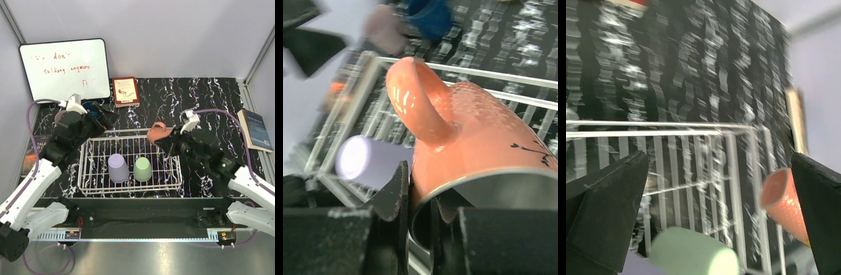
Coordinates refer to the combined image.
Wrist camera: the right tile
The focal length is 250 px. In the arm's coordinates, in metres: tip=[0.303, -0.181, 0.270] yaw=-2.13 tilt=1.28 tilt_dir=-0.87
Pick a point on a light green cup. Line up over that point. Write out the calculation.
Light green cup: at (695, 253)
Going straight down, the gripper lands at: (580, 177)
Offset right in the image ≈ 0.100 m
Offset up in the image ≈ -0.087 m
Image right, in the arm's axes = (cos(yaw), sin(yaw)) = (cos(-2.13), sin(-2.13)) = (-0.531, -0.848)
Image up, in the arm's axes = (-sin(yaw), cos(yaw)) = (0.848, -0.531)
Move = offset right * image right + offset up * image up = 0.100 * (-0.531, -0.848) + (-0.087) * (0.848, -0.531) = (-0.127, -0.039) m
Goal = tip + move = (0.303, -0.181) + (-0.127, -0.039) = (0.176, -0.220) m
Distance to move = sqrt((-0.127)^2 + (-0.039)^2) = 0.133 m
Lined up already (within 0.02 m)? 0.133 >= 0.02, so no
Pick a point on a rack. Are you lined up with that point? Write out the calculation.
Rack: at (729, 162)
Going straight down, the gripper lands at: (580, 177)
Offset right in the image ≈ 0.293 m
Offset up in the image ≈ 0.051 m
Image right, in the arm's axes = (cos(yaw), sin(yaw)) = (cos(-2.13), sin(-2.13)) = (-0.531, -0.848)
Image up, in the arm's axes = (-sin(yaw), cos(yaw)) = (0.848, -0.531)
Move = offset right * image right + offset up * image up = 0.293 * (-0.531, -0.848) + 0.051 * (0.848, -0.531) = (-0.112, -0.276) m
Goal = tip + move = (0.303, -0.181) + (-0.112, -0.276) = (0.191, -0.457) m
Distance to move = sqrt((-0.112)^2 + (-0.276)^2) = 0.298 m
Lined up (within 0.02 m)? 0.298 >= 0.02, so no
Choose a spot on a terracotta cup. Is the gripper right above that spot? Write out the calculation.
Terracotta cup: at (786, 203)
Going straight down, the gripper lands at: (580, 177)
Offset right in the image ≈ 0.135 m
Offset up in the image ≈ -0.029 m
Image right, in the arm's axes = (cos(yaw), sin(yaw)) = (cos(-2.13), sin(-2.13)) = (-0.531, -0.848)
Image up, in the arm's axes = (-sin(yaw), cos(yaw)) = (0.848, -0.531)
Move = offset right * image right + offset up * image up = 0.135 * (-0.531, -0.848) + (-0.029) * (0.848, -0.531) = (-0.096, -0.099) m
Goal = tip + move = (0.303, -0.181) + (-0.096, -0.099) = (0.207, -0.280) m
Distance to move = sqrt((-0.096)^2 + (-0.099)^2) = 0.138 m
Lined up (within 0.02 m)? 0.138 >= 0.02, so no
